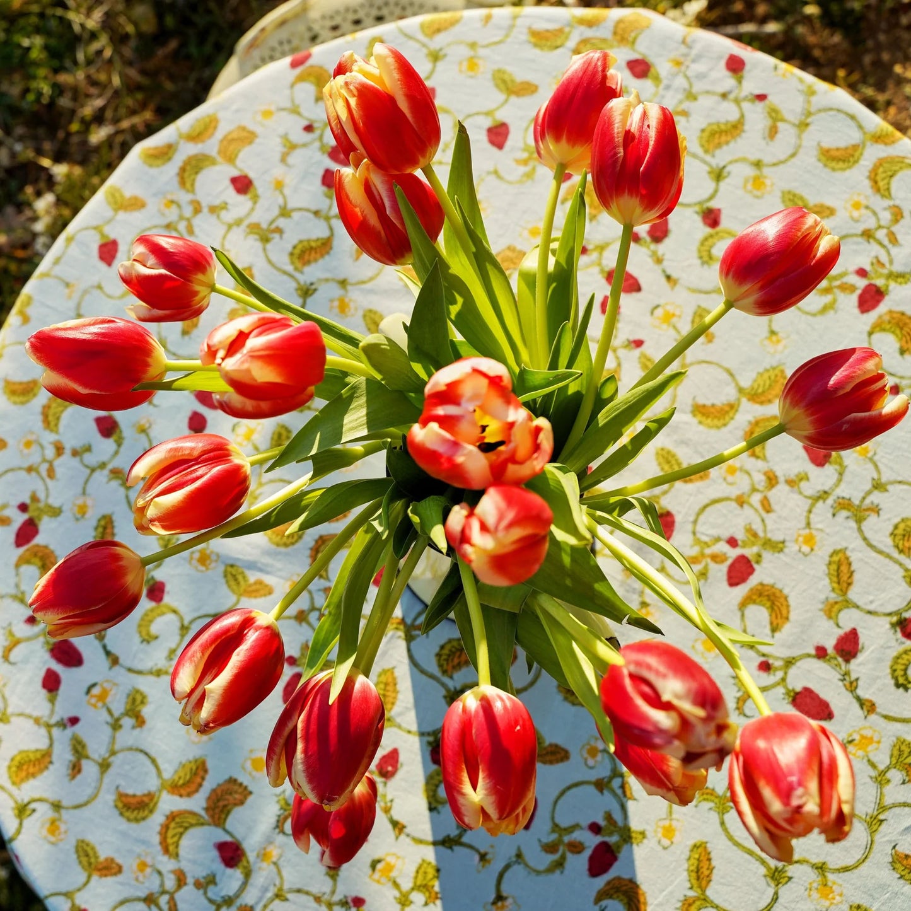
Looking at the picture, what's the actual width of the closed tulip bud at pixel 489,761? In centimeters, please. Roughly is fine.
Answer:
4 cm
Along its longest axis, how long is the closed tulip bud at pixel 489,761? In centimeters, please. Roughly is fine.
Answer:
6 cm
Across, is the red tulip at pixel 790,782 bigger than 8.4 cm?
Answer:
No
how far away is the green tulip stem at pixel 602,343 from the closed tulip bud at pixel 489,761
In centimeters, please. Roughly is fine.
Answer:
20 cm
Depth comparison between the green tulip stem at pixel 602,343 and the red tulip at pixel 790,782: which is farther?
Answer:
The green tulip stem
